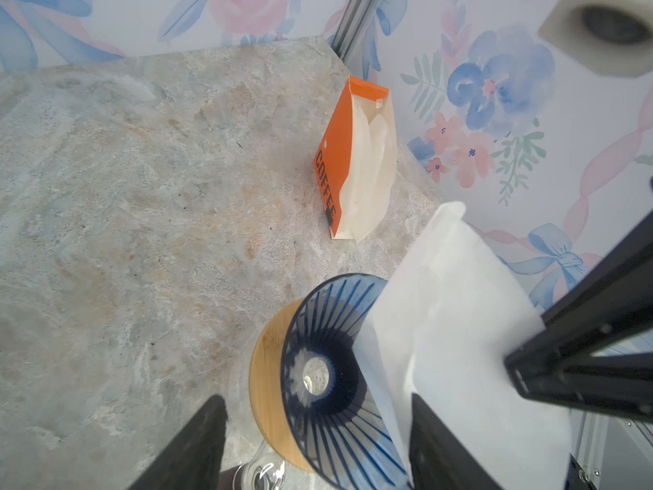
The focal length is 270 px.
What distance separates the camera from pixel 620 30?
0.36 m

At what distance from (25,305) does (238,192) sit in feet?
0.71

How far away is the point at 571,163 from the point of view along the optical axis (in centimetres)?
43.9

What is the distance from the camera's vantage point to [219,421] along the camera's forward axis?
83 millimetres

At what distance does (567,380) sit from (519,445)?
0.090ft

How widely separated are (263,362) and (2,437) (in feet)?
0.66

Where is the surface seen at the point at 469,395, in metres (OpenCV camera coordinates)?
(0.053, 0.053, 0.104)

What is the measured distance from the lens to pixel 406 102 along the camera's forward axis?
1.879 feet

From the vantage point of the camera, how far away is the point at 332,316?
0.18 meters

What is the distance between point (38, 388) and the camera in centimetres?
20.1

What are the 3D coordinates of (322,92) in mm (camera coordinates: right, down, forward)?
(-9, -251, 491)

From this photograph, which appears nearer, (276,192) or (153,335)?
(153,335)

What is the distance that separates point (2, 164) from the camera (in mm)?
245

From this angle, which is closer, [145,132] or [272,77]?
[145,132]

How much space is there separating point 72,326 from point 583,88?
65.7 centimetres

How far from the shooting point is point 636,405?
0.09 meters

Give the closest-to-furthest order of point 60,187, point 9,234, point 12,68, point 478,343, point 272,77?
1. point 478,343
2. point 9,234
3. point 60,187
4. point 12,68
5. point 272,77

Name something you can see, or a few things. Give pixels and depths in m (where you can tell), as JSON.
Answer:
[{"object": "dripper", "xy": [312, 323]}, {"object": "orange coffee-filter packet", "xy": [358, 156], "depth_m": 0.313}, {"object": "white paper coffee filter", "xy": [460, 317], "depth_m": 0.104}]
